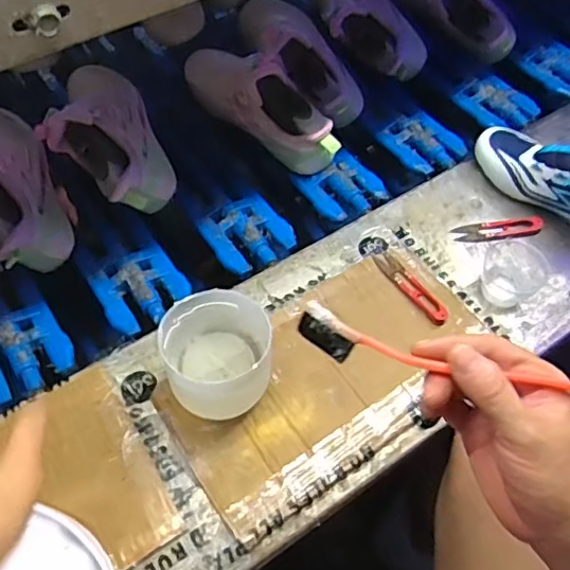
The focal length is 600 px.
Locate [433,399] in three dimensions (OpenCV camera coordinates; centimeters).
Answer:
(8.7, 6.7, 35.0)

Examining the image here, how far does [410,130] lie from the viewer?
0.794 m

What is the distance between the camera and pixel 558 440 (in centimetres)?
32.6

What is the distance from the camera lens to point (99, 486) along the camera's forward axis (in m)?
0.507

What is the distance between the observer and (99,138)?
66.7 centimetres

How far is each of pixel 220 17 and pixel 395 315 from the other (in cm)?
58.0

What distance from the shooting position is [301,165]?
724 millimetres

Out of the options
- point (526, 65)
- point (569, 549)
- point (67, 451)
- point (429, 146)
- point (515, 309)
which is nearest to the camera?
point (569, 549)

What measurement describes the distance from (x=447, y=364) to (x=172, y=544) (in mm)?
288

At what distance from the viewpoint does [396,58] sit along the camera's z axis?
0.810 m

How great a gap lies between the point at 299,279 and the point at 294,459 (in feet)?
0.633

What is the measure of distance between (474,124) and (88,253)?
543mm

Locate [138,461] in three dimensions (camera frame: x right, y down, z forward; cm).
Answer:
(-12.9, 15.5, 52.3)

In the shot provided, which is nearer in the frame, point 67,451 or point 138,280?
point 67,451

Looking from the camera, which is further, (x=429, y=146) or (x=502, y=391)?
(x=429, y=146)

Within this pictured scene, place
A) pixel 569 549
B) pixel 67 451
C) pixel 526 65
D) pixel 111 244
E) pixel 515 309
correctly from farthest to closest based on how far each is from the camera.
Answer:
pixel 526 65
pixel 111 244
pixel 515 309
pixel 67 451
pixel 569 549

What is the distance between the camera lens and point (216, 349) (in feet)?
1.806

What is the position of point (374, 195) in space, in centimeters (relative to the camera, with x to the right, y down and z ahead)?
(11.1, -11.1, 74.0)

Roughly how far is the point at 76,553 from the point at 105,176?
379 mm

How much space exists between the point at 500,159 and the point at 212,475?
1.538 feet

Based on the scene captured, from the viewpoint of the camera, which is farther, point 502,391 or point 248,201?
point 248,201

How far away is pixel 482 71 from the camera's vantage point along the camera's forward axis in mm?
856

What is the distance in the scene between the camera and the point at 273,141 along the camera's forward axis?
722 mm
